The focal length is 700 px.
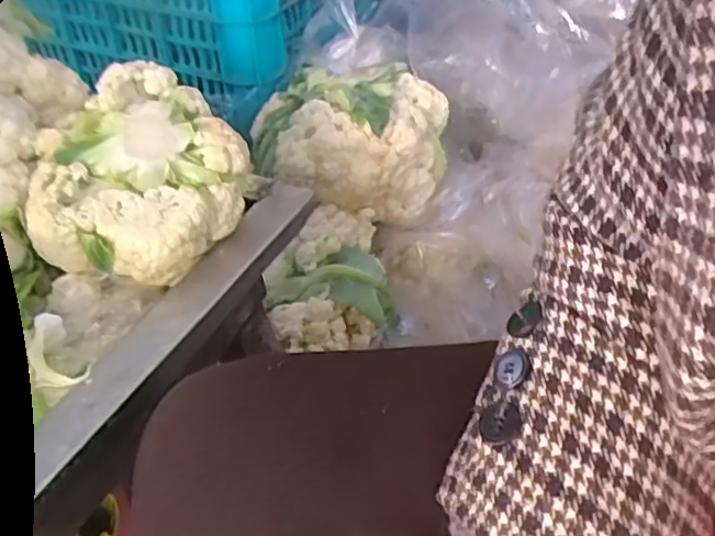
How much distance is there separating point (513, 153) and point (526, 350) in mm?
734

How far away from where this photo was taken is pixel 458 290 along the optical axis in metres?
0.833

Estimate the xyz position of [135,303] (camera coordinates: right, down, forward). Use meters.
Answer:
(-0.148, 0.024, 0.465)

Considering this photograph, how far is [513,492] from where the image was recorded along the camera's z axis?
0.264 meters

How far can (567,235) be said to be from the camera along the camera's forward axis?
296 millimetres

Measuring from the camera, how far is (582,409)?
26.8 centimetres

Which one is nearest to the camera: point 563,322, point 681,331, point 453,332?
point 681,331

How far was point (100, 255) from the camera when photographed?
43.0 centimetres

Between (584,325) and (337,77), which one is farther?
(337,77)

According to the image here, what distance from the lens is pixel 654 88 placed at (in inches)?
9.34

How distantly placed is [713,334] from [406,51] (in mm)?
846

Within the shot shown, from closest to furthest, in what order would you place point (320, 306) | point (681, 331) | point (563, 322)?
point (681, 331), point (563, 322), point (320, 306)

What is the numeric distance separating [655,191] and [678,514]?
0.121 m

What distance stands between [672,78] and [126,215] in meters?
0.321

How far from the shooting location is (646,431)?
0.263 metres

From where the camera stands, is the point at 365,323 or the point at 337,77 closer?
the point at 365,323

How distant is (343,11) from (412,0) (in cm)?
33.3

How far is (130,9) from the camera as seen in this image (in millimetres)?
870

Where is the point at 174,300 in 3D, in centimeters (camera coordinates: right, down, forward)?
(-11.8, 2.1, 44.8)

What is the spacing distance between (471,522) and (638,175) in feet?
0.490

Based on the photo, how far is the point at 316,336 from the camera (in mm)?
680

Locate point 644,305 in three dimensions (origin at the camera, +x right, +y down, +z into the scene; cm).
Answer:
(11.3, 1.5, 27.4)

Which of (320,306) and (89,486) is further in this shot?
(320,306)
